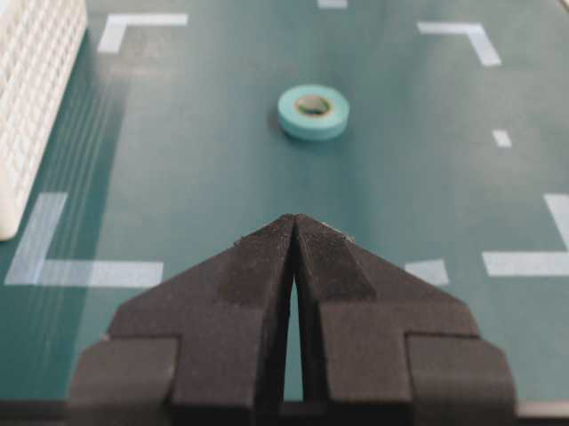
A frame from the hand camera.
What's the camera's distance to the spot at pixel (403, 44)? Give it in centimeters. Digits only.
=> 51.1
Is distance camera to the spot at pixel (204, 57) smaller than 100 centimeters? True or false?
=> True.
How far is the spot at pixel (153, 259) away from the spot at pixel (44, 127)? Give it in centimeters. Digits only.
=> 13.4
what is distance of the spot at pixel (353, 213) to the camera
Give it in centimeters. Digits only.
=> 36.8
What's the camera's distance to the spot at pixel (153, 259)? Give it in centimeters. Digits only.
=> 33.5
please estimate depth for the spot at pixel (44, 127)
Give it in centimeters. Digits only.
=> 38.9
